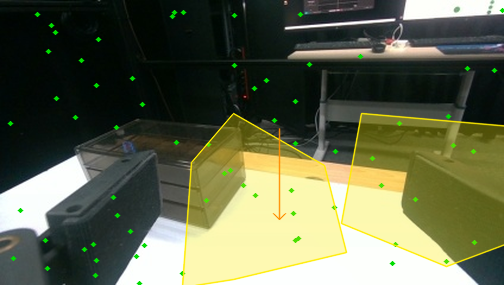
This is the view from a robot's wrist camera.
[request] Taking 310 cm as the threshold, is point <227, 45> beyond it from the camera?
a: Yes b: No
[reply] b
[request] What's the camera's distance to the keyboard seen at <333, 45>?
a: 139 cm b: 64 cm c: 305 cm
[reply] a
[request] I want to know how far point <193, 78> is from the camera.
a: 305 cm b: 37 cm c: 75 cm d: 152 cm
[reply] d
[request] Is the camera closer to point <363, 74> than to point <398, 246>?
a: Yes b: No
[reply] b
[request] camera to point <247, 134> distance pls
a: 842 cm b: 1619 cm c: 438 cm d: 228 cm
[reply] d
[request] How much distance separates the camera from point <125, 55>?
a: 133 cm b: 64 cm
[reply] a
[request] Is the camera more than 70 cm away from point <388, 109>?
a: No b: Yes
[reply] b
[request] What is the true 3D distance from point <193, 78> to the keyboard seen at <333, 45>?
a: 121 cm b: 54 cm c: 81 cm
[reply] c
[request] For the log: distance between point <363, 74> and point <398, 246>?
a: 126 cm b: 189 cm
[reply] b
